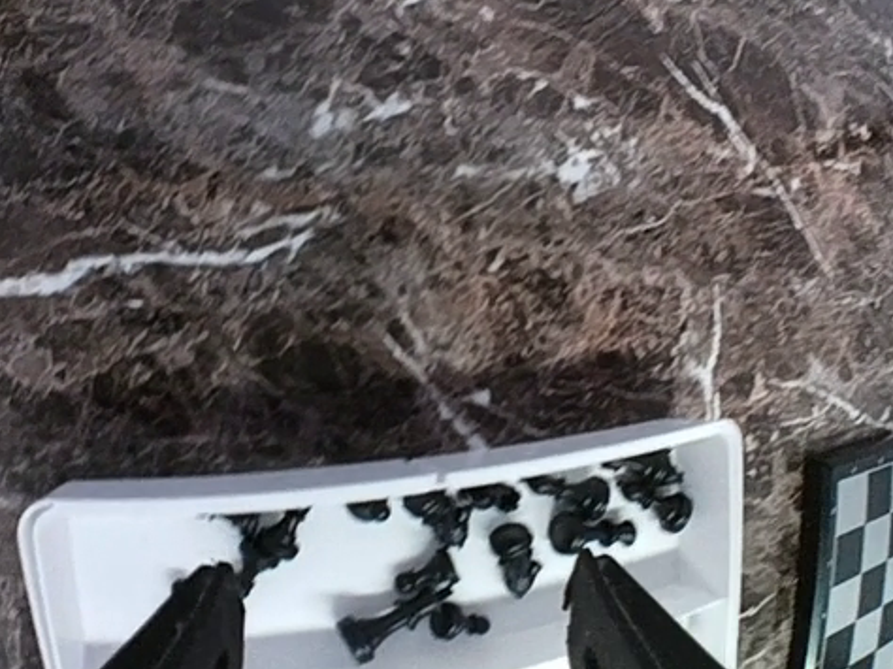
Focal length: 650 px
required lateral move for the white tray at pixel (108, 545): left
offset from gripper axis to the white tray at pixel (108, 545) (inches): 4.1 left / 3.6 down
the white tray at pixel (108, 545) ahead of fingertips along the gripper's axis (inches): 3.0
